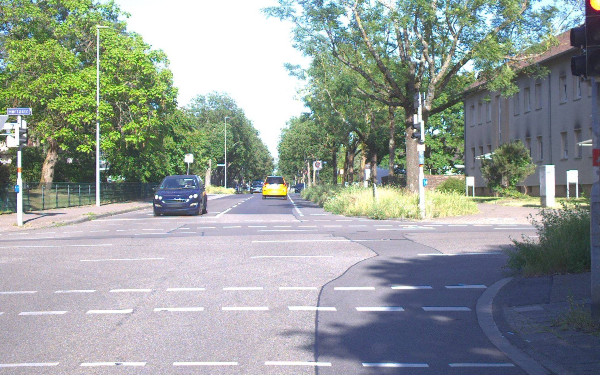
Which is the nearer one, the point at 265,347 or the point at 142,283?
the point at 265,347

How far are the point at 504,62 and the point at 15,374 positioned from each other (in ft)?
94.7

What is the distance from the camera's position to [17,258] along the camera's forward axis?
757 inches

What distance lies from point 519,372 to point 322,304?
405 cm

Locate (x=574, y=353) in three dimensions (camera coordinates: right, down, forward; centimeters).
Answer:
(228, 139, 883)

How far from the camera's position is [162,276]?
50.3 ft

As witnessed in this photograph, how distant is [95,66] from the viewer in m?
57.0

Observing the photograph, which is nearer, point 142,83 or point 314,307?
point 314,307

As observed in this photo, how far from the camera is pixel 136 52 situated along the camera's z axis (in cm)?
5285

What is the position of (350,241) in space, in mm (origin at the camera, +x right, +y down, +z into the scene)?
(1124, 1216, 22794)

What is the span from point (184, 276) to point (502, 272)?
453 centimetres

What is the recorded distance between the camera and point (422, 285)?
13802 mm

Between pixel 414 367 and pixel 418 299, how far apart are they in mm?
4084

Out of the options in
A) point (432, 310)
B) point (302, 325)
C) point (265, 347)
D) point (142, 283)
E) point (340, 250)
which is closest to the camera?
point (265, 347)

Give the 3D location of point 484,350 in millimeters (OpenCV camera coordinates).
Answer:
(1582, 1405, 9077)

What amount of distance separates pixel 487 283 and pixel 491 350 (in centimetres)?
477

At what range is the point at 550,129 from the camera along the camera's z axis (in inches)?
2226

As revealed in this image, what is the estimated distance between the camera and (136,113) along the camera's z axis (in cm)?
5635

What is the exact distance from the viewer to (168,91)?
52891 millimetres

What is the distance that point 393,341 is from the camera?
31.3 ft

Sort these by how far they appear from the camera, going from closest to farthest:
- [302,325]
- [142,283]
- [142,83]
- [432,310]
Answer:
[302,325] < [432,310] < [142,283] < [142,83]

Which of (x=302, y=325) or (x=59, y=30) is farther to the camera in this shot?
(x=59, y=30)

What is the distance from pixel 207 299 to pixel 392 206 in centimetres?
2181
